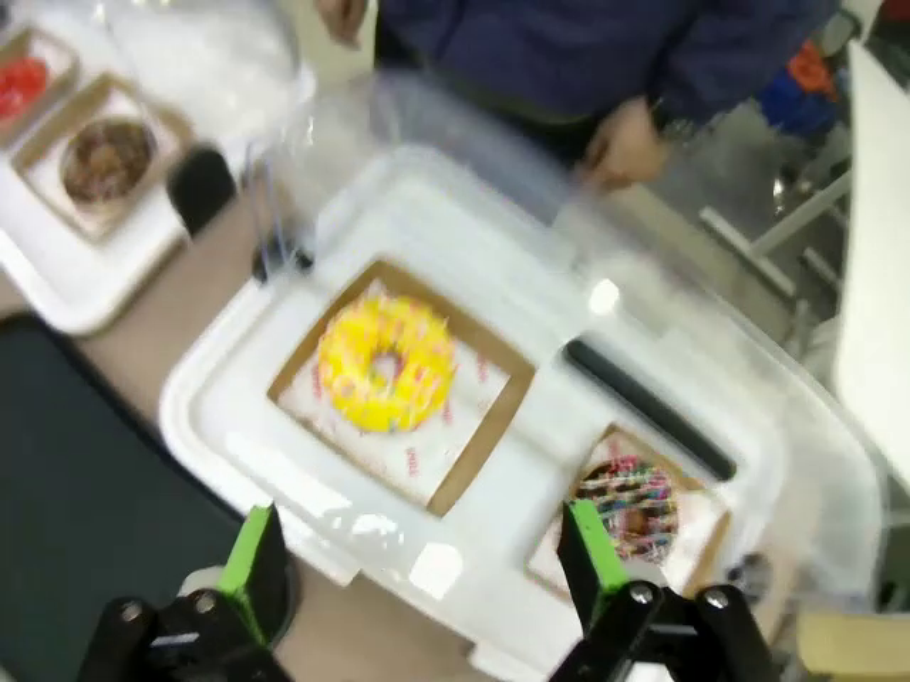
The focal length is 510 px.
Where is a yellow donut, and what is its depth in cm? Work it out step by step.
Location: (387, 351)
Endpoints: (319, 363), (454, 363)
Apparent size = 454 - 319 = 135 px
Real size ≈ 9.1 cm
Distance = focal length × real size / apparent size = 510 × 9.1 / 135 = 34.4 cm
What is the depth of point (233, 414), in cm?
33.7
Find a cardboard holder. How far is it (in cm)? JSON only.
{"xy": [87, 103], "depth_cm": 35.8}
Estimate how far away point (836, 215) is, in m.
1.810
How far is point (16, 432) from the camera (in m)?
0.298
